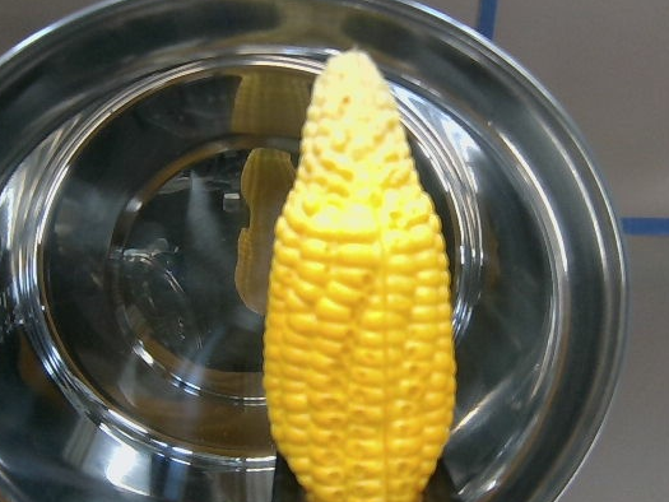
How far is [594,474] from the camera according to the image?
405 millimetres

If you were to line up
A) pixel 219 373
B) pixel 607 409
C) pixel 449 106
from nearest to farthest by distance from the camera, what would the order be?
pixel 449 106, pixel 607 409, pixel 219 373

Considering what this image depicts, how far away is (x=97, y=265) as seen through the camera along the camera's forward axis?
258mm

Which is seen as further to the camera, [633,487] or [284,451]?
[633,487]

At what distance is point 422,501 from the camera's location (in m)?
0.14

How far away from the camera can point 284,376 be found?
12.8 centimetres

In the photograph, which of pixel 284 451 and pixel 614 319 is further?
pixel 614 319

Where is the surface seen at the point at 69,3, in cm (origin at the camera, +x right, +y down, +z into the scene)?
(-11.6, -10.9, 25.7)

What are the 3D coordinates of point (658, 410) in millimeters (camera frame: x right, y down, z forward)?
(215, 106, 395)

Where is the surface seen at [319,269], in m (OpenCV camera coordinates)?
(-0.003, 0.004, 0.121)

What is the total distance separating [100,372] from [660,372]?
340mm

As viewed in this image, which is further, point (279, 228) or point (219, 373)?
point (219, 373)

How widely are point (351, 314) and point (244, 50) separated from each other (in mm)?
89

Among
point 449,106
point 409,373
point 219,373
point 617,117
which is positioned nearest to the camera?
point 409,373

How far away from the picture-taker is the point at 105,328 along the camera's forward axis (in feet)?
0.88

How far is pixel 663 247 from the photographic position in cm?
35.3

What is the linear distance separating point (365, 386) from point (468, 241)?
14.4cm

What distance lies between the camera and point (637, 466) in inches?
16.12

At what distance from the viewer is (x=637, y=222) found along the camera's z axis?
0.34m

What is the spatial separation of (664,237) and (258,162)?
24.5cm

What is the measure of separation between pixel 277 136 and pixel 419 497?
0.16 metres

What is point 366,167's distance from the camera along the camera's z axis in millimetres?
123

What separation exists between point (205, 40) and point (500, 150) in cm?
9.5
